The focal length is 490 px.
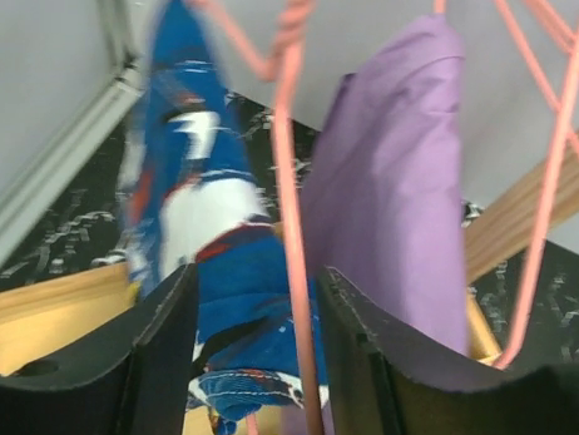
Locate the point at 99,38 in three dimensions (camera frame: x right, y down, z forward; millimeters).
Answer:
(-267, -252, 671)

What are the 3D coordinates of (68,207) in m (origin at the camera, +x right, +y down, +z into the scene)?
(-0.277, -0.013, 0.598)

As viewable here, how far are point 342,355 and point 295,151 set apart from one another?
59.9cm

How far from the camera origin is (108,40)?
69.1 cm

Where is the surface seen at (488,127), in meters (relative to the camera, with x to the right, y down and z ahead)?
(0.235, -0.107, 0.587)

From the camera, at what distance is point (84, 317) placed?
535 millimetres

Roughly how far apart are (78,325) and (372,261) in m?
0.391

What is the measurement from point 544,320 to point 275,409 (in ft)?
1.212

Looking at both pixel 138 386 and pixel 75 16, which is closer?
pixel 138 386

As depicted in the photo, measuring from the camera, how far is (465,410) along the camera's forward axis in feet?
0.151

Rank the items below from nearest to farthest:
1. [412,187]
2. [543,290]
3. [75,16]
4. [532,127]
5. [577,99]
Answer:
[412,187]
[577,99]
[532,127]
[75,16]
[543,290]

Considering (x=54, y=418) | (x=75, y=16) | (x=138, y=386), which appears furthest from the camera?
(x=75, y=16)

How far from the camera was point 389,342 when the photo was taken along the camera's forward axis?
0.291 feet

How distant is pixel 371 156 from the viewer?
31.0 centimetres

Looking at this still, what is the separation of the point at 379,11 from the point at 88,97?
1.408ft

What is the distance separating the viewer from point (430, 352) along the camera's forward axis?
84 millimetres

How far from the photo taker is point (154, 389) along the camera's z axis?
8.9 cm

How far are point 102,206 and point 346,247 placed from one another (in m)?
0.403

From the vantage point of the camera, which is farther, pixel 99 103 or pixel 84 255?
pixel 99 103

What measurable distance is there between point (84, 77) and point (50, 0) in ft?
0.470

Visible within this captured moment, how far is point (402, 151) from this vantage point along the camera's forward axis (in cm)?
28.7

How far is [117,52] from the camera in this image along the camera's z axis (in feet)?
2.332

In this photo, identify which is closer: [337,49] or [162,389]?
[162,389]
